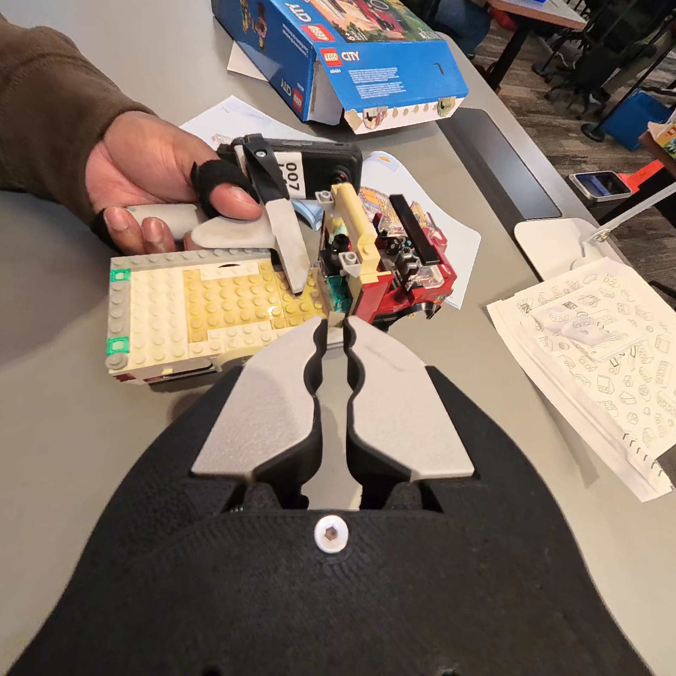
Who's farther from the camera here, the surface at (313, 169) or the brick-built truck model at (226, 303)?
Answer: the surface at (313, 169)
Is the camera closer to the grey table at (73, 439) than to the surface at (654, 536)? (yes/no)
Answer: yes
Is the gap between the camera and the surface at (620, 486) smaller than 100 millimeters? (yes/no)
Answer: no
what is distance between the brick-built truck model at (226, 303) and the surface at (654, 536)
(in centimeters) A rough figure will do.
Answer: 39 centimeters
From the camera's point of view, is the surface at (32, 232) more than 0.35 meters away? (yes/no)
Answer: no
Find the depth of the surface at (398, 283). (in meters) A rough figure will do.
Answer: 0.16 meters
